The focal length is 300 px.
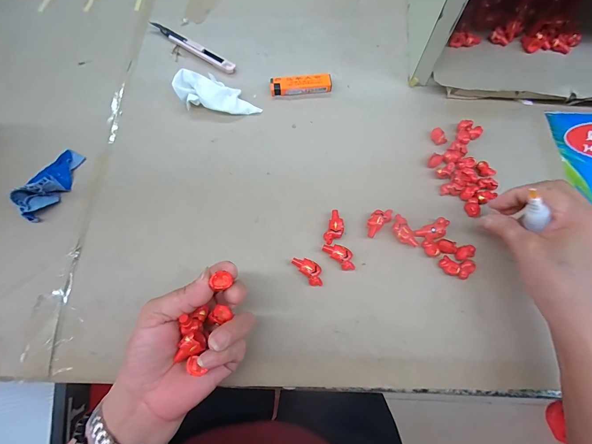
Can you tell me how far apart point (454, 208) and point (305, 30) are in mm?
338

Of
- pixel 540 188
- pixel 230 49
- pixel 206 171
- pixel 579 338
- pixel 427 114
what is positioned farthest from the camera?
pixel 230 49

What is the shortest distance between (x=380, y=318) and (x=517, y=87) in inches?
13.40

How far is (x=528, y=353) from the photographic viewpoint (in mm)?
296

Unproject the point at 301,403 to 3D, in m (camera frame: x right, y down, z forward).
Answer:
(0.007, 0.257, 0.417)

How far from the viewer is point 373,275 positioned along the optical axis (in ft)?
1.020

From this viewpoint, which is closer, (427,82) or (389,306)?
(389,306)

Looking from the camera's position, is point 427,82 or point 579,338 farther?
point 427,82

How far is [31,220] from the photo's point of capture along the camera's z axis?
1.092 feet

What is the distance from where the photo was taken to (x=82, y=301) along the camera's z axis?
308mm

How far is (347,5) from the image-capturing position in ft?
1.504

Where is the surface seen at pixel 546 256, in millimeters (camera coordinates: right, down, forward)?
(203, 28, 238)

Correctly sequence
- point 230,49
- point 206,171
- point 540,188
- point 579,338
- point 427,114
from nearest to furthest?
point 579,338
point 540,188
point 206,171
point 427,114
point 230,49

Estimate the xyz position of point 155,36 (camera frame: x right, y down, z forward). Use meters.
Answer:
(-0.206, -0.271, 0.434)

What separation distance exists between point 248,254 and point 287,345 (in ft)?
0.331

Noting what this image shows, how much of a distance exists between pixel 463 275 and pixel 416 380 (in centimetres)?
11.4

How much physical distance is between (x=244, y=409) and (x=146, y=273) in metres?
0.235

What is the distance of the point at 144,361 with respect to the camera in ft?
0.719

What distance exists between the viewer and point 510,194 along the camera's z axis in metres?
0.280

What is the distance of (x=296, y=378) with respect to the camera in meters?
0.290

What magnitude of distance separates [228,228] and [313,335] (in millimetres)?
146

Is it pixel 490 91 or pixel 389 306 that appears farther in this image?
pixel 490 91

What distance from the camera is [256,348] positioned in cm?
28.9
